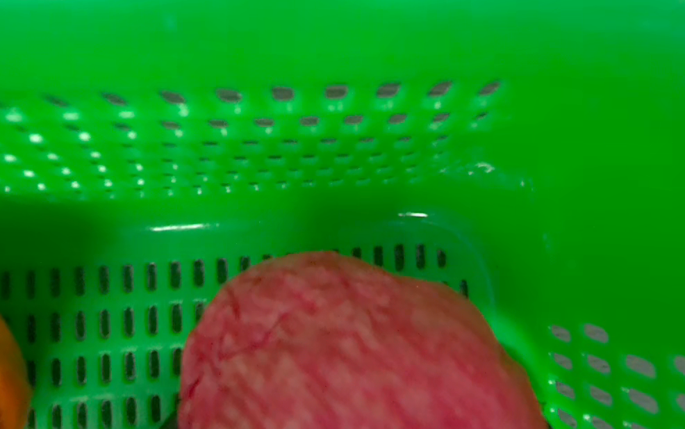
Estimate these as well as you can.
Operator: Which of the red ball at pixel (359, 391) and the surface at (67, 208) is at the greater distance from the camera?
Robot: surface at (67, 208)
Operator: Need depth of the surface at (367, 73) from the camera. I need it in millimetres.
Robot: 63
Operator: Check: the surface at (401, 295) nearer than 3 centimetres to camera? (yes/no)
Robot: No.
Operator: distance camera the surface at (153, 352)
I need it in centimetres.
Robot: 13.6
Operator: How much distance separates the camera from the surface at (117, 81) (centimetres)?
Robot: 6.1
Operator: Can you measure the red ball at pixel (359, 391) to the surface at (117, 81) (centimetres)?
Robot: 5.2
